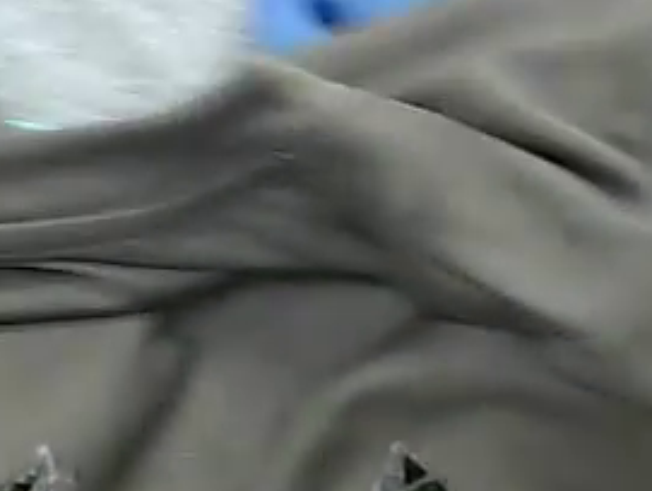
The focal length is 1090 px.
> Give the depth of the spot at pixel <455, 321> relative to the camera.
The camera is 25.9 centimeters from the spot at pixel <455, 321>.
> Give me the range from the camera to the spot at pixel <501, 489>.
Roughly 25.7 centimeters.
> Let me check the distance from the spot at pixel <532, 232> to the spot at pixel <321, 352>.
My estimate is 5.4 centimeters.
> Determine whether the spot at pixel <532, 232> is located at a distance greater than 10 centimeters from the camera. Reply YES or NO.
YES.
